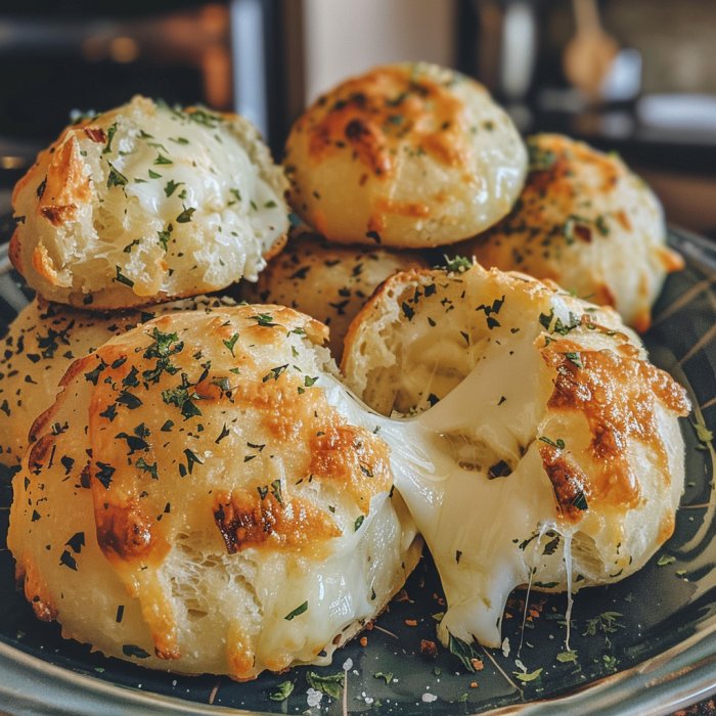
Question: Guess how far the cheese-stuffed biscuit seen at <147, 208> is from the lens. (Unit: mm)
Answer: It's about 245 millimeters away.

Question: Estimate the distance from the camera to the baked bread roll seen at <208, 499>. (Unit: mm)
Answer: It's 206 millimeters away.

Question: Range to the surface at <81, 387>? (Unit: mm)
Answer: Maybe 225 millimeters.

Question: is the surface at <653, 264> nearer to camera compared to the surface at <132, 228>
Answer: No

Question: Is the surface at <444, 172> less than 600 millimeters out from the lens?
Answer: Yes

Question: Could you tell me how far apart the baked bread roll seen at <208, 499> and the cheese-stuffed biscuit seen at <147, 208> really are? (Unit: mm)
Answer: It's about 71 millimeters.

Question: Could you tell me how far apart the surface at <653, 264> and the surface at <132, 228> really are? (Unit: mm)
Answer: ~146 millimeters

